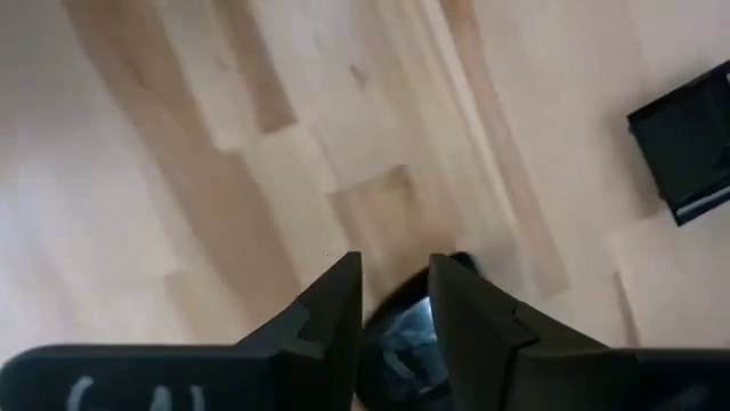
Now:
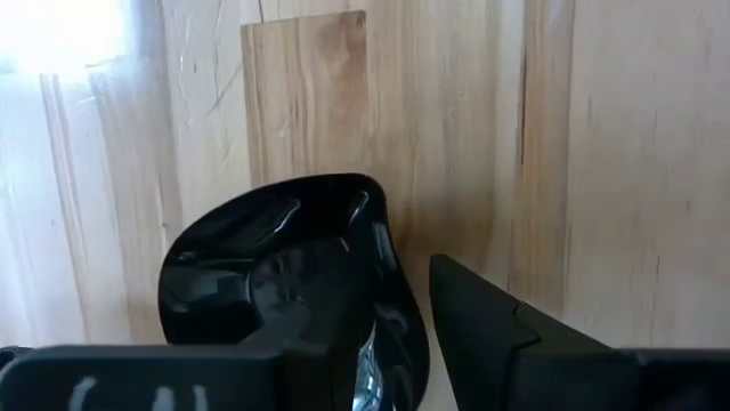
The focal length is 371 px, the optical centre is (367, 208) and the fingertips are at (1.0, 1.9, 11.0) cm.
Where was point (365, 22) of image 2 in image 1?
[407, 169]
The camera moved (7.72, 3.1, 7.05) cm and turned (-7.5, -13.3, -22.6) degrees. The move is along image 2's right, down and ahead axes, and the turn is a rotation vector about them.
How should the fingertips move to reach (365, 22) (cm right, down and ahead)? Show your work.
Same point in image 1: (407, 169)
Lens distortion: small
With the camera's turn undone = (407, 169) rotated by (7.5, 13.3, 22.6) degrees = (521, 154)
Disparity in x = 521 − 365 = 156 px
Pixels from centre = 521 − 367 = 154 px
Depth = (focal length × move right − pixels from centre × move ahead) ÷ disparity = (371 × 7.72 − 154 × 7.05) ÷ 156 = (2864.12 − 1085.7) ÷ 156 = 1778.42 ÷ 156 = 11.4 cm
Right of the camera = (x − centre x) × depth ÷ focal length = (365 − 367) × 11.4 ÷ 371 = -0.1 cm
Down from the camera = (y − centre y) × depth ÷ focal length = (22 − 208) × 11.4 ÷ 371 = -5.7 cm
Offset = (right, down, depth) − fingertips = (-0.1, -5.7, 11.4) − (1.0, 1.9, 11.0) = (-1.1, -7.6, 0.4) cm
Between the fingers? no
